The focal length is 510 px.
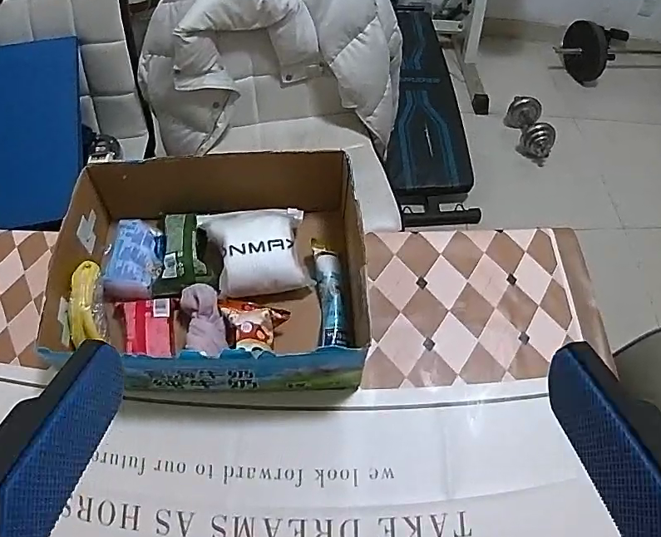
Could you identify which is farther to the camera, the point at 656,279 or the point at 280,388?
the point at 656,279

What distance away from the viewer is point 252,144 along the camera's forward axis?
3.688 ft

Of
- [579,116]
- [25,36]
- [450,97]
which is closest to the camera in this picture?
[25,36]

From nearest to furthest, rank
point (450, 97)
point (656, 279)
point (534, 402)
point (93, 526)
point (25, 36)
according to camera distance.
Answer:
point (93, 526) < point (534, 402) < point (25, 36) < point (656, 279) < point (450, 97)

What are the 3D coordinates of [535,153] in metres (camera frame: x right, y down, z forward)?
(0.713, -0.384, 1.644)

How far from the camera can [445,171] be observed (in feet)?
4.94

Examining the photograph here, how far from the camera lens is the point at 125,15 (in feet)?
3.06

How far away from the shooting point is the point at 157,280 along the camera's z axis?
0.56 metres

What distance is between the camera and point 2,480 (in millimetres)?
66

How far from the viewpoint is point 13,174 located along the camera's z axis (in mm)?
932

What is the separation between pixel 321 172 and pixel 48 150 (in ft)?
2.28

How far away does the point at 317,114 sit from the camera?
1.16 m

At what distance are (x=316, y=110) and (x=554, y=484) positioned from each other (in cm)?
94.7

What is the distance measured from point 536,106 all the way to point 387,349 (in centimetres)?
149.2

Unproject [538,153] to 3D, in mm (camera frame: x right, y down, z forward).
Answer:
(718, -381, 1633)

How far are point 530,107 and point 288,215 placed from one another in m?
1.45

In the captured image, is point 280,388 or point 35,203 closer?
point 280,388

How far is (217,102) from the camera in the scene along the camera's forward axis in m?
1.06

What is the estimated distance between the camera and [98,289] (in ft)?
1.72

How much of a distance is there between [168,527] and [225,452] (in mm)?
100

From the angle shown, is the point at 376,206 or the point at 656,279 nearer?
the point at 376,206

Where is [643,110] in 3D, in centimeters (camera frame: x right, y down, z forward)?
(139.1, -65.4, 188.0)

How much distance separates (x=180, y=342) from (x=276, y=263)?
0.456 feet
